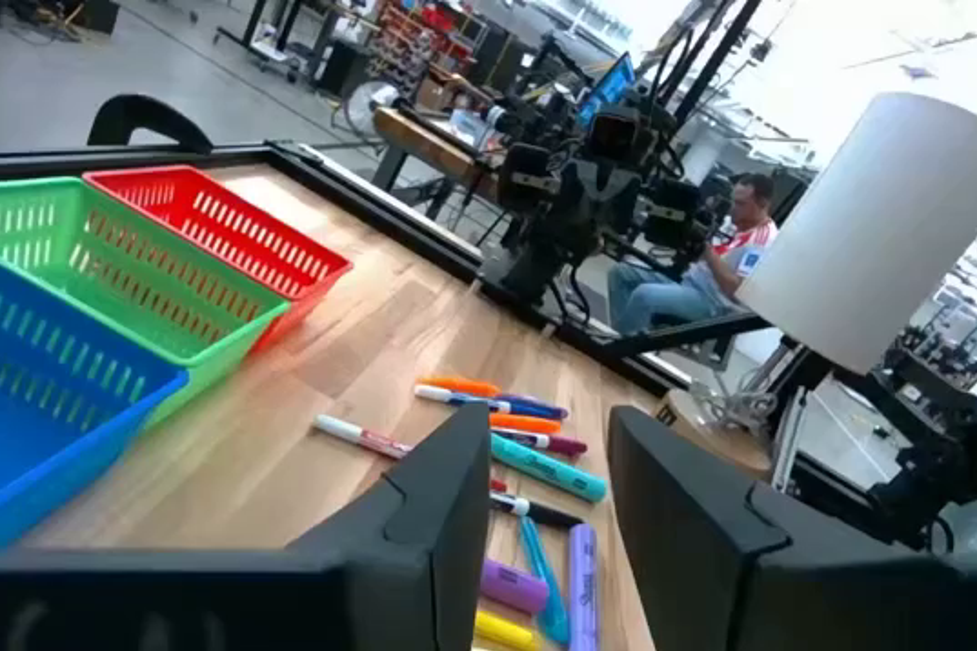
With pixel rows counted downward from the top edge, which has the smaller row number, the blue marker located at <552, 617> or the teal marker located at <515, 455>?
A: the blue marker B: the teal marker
B
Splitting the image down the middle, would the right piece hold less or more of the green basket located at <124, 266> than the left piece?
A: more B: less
B
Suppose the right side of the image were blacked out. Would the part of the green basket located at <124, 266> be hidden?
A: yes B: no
B
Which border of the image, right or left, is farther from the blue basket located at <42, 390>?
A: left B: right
B
